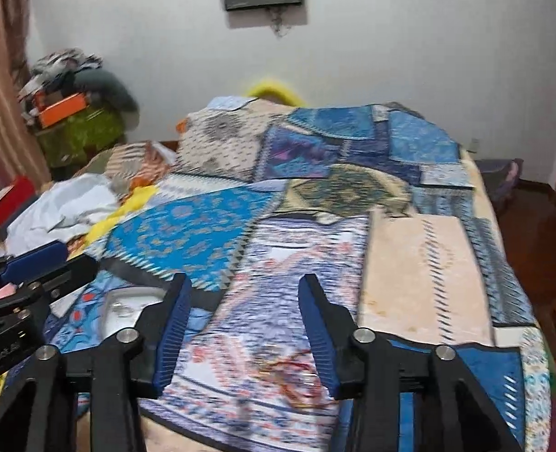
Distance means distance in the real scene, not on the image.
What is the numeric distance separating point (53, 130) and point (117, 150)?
24.30 inches

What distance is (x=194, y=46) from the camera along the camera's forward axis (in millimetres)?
1272

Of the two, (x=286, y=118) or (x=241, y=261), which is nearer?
(x=241, y=261)

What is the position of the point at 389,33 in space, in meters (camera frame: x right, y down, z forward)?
(0.594, -0.934, 1.090)

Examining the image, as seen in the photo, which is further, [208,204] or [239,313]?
[208,204]

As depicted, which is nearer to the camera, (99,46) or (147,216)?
(147,216)

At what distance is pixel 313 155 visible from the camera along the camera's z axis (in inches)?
27.43

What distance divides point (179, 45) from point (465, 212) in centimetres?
155.2

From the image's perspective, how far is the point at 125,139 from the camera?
1708 millimetres

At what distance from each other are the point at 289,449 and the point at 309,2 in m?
1.536

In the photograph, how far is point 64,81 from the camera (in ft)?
3.563

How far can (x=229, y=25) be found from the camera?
1185mm

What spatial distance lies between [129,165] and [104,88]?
724 mm

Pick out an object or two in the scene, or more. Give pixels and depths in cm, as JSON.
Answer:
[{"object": "tray", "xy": [127, 312], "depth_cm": 28.2}]

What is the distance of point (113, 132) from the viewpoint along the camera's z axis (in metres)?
1.518

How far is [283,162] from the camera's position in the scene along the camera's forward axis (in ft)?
2.264

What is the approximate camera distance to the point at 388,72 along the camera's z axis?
1234mm

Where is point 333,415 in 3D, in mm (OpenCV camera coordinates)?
(46, 143, 177)
